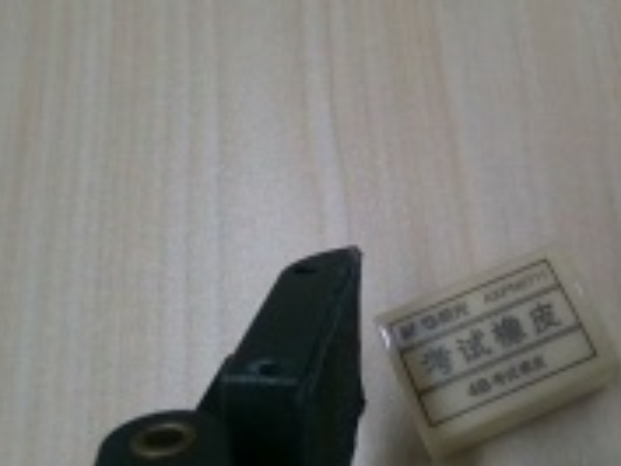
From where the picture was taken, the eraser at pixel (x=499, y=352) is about 0.11 m away.
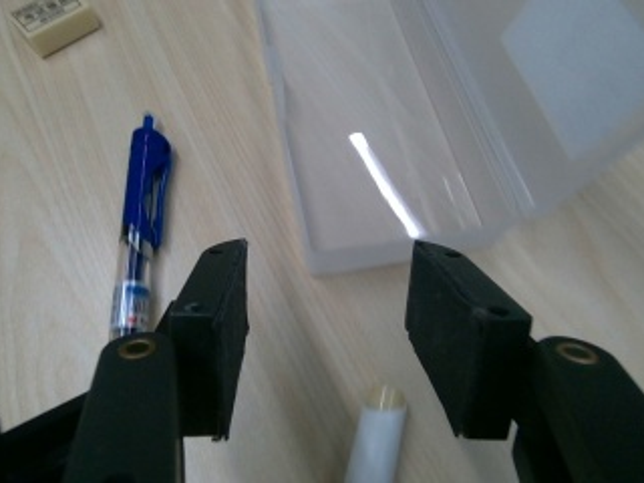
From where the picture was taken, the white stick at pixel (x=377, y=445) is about 0.12 m away.
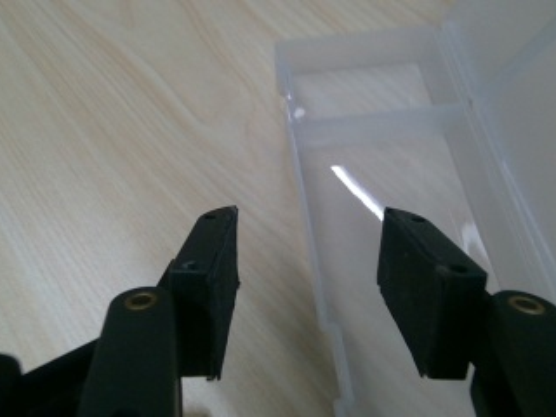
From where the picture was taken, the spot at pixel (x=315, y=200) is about 0.15 m away.
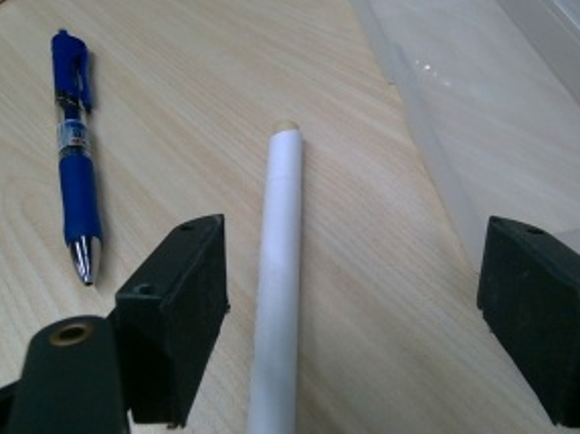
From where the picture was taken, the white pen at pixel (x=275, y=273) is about 0.13 m away.
